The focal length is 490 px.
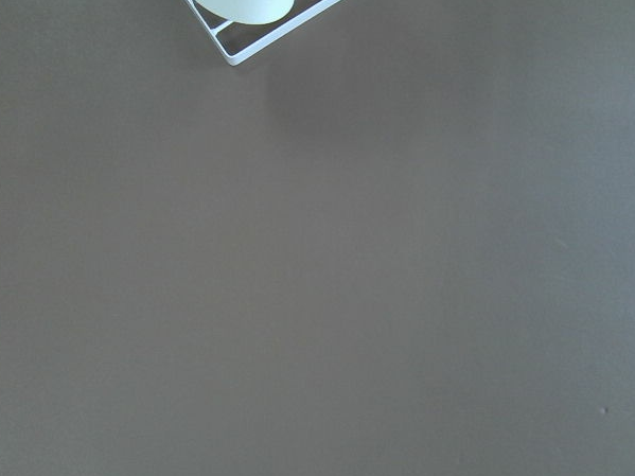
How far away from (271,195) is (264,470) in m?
0.209

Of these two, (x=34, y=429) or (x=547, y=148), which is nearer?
(x=34, y=429)

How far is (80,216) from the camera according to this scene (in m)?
0.378

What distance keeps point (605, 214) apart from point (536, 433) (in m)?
0.184

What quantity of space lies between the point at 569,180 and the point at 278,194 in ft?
0.778

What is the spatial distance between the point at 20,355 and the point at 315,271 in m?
0.228

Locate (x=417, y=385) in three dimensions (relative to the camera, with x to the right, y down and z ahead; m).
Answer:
(0.077, 0.114, 0.379)

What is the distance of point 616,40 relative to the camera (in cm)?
41.3

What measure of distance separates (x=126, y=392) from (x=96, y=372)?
0.088 ft

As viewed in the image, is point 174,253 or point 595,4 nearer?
point 174,253

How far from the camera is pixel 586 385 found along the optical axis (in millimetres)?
385

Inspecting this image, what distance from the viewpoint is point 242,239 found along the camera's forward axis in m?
0.383

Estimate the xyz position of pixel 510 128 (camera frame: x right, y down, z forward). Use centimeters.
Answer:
(15.7, -8.9, 40.1)

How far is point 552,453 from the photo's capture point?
0.378 metres

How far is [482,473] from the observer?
0.374 m

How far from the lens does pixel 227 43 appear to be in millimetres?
394

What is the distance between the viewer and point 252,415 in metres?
0.372

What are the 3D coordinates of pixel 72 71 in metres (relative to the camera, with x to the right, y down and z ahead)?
(-0.191, -0.130, 0.388)

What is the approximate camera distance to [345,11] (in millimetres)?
403

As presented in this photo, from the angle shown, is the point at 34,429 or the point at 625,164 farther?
the point at 625,164

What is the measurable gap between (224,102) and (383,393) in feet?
0.850
